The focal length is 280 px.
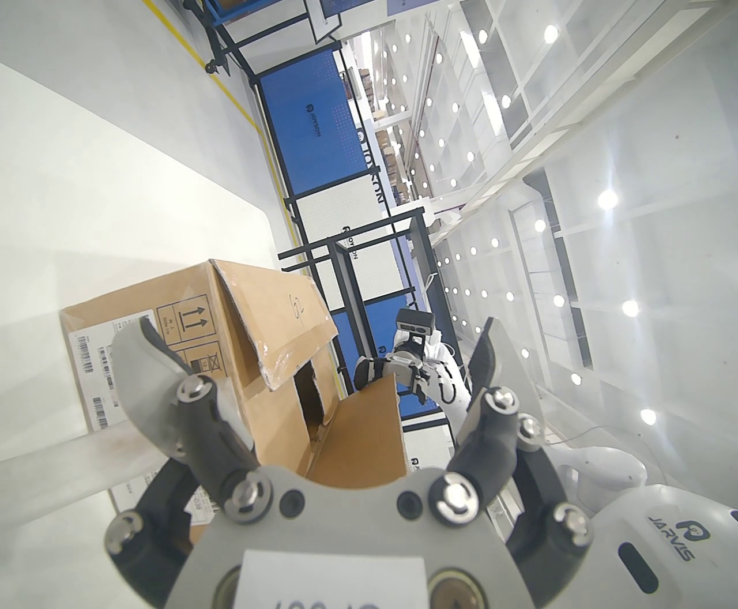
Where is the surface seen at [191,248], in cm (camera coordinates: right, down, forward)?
(-26.6, -10.1, 45.0)

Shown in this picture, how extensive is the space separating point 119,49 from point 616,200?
6027 millimetres

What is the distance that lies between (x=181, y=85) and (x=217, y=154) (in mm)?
460

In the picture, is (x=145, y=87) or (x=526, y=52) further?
(x=526, y=52)

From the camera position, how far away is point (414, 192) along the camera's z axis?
5497 mm

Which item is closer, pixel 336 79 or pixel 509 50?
pixel 336 79

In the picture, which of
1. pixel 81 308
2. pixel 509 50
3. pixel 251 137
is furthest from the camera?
pixel 509 50

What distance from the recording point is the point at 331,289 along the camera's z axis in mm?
3356

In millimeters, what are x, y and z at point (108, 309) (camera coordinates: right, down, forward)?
(-210, 0, 228)

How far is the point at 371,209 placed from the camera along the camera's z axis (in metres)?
3.117

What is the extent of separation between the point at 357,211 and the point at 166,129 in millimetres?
1995

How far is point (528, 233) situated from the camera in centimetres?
522.9

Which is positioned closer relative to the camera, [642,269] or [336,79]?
[336,79]

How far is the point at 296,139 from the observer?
3193 mm

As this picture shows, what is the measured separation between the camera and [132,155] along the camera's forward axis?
14.27 inches

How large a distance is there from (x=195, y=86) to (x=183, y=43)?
0.360 metres

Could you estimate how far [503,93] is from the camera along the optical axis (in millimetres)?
4286

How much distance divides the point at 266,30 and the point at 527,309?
5910 mm

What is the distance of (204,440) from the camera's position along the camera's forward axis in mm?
73

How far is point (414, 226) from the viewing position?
1023 mm

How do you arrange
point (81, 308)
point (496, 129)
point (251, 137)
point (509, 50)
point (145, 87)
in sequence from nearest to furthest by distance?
point (81, 308) < point (145, 87) < point (251, 137) < point (509, 50) < point (496, 129)

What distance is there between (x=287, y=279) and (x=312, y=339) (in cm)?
8.6

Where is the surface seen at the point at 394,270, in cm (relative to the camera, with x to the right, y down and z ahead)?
(48.4, -45.2, 318.2)
